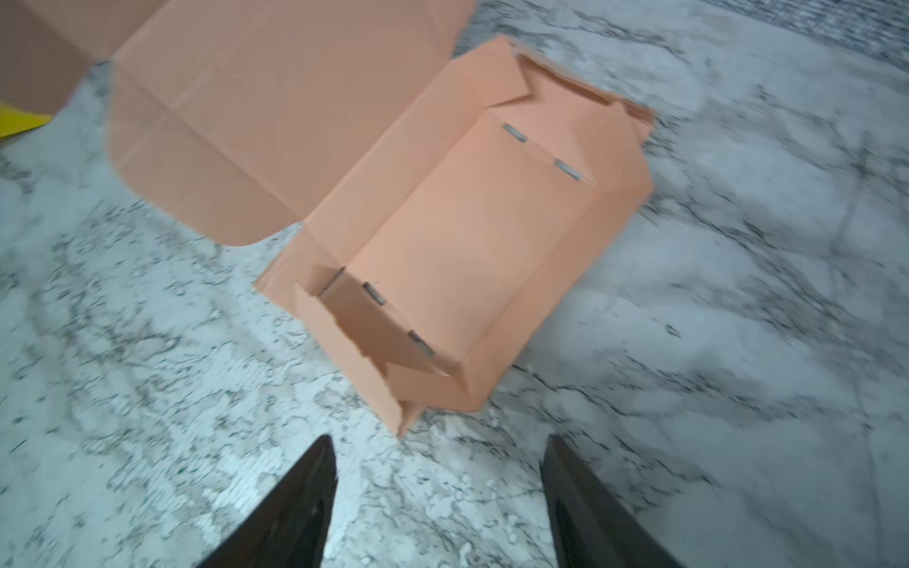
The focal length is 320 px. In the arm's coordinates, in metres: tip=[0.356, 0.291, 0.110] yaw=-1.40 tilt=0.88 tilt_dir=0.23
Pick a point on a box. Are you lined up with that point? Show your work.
Box: at (462, 176)
Going straight down, the gripper lands at: (455, 441)
Gap right in the picture: about 0.007 m
Gap up in the picture: about 0.153 m
Picture right, in the arm's axes = (cos(yaw), sin(yaw)) = (cos(-1.40), sin(-1.40)) = (0.170, -0.985)
Picture up, in the arm's axes = (-sin(yaw), cos(yaw)) = (0.985, 0.170)
Move = gap right * picture right + gap up * picture up = 0.007 * (0.170, -0.985) + 0.153 * (0.985, 0.170) = (0.152, 0.019) m
New position = tip + move = (0.356, 0.291) + (0.152, 0.019) = (0.508, 0.310) m
Length of the move = sqrt(0.152^2 + 0.019^2) = 0.153 m
Lined up (within 0.02 m)? 0.153 >= 0.02, so no
